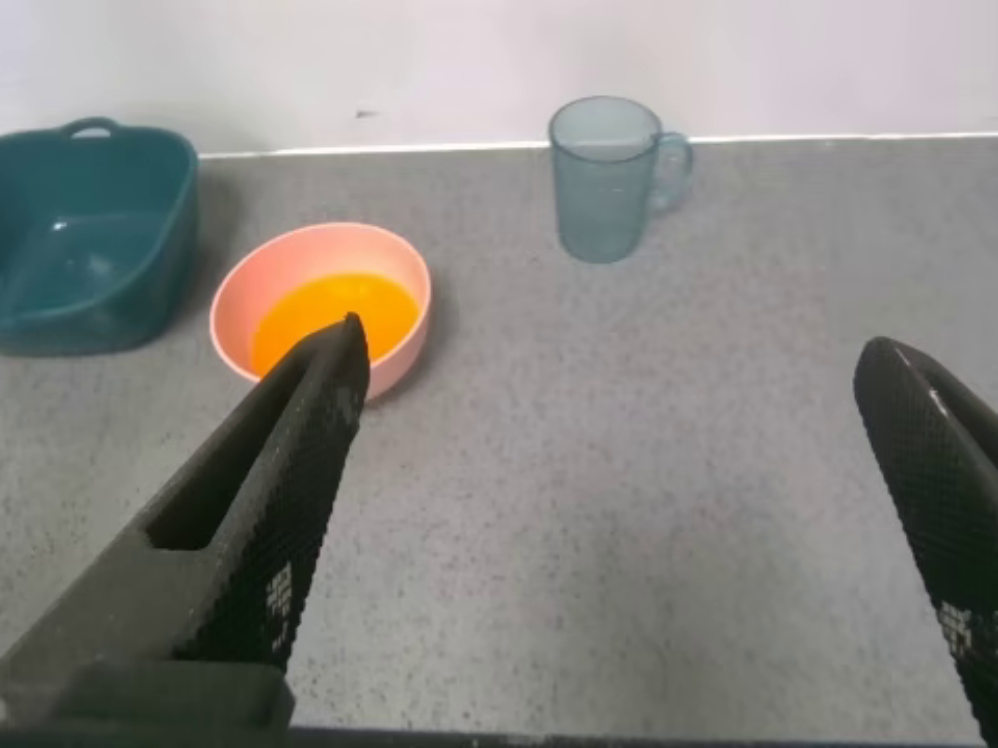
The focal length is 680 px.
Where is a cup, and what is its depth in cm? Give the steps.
Position in the image: (603, 177)
Edges: (616, 98), (631, 253)
Size in pixels = √((631 - 616)² + (253 - 98)²) = 156 px
True size ≈ 12.1 cm
Distance from the camera = focal length · true size / size in pixels = 680 · 12.1 / 156 = 52.7 cm
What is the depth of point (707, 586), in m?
0.41
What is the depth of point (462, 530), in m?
0.44
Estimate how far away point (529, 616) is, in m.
0.40
